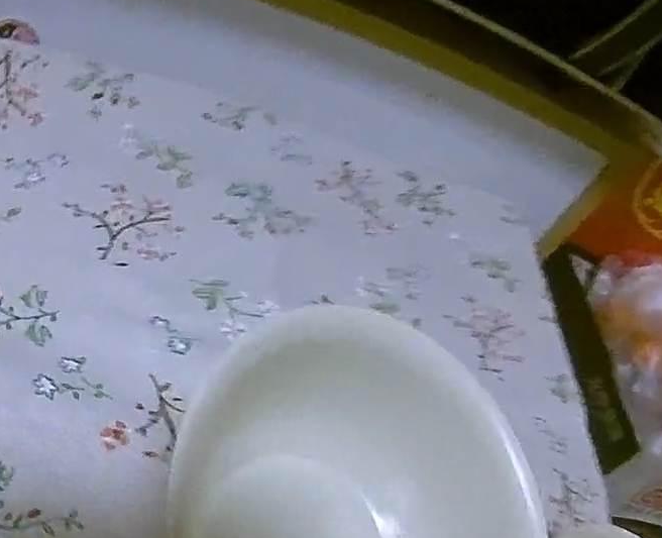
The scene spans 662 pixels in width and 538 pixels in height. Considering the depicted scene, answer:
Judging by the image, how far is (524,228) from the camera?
0.49 metres

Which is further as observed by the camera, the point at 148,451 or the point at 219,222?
the point at 219,222

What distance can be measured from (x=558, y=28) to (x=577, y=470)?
0.23 m

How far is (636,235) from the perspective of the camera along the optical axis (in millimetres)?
715

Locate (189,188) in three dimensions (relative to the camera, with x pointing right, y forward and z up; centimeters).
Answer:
(-6.8, 36.4, 4.1)

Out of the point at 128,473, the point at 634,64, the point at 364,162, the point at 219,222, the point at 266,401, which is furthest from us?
the point at 364,162

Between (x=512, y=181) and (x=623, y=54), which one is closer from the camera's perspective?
(x=623, y=54)

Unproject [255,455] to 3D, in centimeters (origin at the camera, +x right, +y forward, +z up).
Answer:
(-1.9, 18.6, -4.7)

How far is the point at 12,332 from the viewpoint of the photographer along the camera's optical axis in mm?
261

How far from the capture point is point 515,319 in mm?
427

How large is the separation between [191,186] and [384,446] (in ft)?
0.67

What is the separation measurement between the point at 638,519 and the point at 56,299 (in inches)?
24.00

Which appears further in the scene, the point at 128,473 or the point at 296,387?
the point at 128,473

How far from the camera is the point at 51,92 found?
0.36m

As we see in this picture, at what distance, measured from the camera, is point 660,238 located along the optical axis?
2.354 feet

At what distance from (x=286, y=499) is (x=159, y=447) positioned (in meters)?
0.09

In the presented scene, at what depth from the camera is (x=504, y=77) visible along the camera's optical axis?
1.515ft

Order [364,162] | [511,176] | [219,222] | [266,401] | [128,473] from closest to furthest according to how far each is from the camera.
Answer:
[266,401]
[128,473]
[219,222]
[364,162]
[511,176]

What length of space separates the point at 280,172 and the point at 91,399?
0.19m

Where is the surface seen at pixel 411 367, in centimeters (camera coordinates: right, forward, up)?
(2.1, 19.7, -2.6)

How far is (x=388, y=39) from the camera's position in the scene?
436 mm

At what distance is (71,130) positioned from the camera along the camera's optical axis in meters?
0.35

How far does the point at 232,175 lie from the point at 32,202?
0.364 ft
